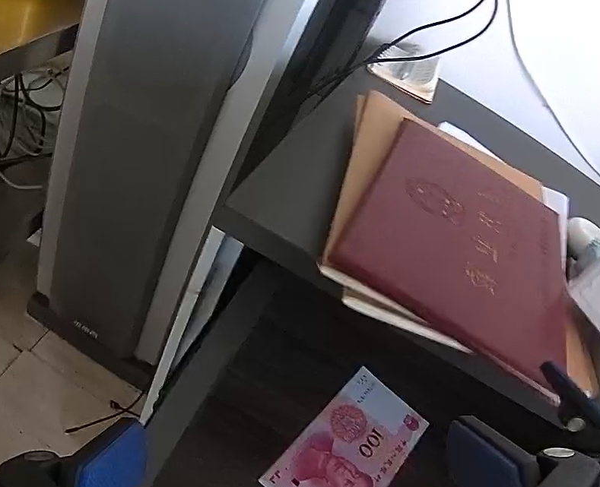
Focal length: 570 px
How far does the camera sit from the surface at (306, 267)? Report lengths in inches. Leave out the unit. 13.1
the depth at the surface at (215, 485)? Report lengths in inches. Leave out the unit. 13.5
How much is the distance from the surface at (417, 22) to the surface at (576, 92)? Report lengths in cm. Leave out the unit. 22.7
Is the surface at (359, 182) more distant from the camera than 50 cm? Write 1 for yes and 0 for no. 0
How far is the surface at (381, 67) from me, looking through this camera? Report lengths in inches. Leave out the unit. 23.9
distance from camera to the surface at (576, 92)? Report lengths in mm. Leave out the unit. 643
